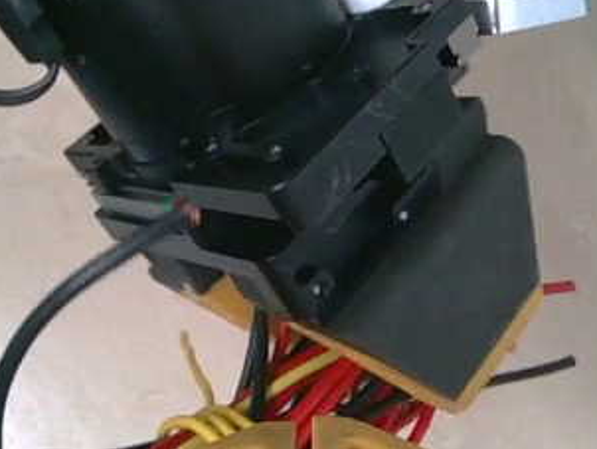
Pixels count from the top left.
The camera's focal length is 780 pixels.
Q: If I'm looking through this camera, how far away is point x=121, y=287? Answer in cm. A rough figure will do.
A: 31 cm
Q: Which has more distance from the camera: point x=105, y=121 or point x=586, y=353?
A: Point x=586, y=353
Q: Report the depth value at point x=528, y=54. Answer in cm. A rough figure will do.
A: 34 cm
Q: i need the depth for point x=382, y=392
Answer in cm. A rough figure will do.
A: 18 cm
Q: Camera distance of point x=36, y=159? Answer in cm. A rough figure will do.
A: 33 cm
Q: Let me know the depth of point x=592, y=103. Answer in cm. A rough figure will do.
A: 33 cm
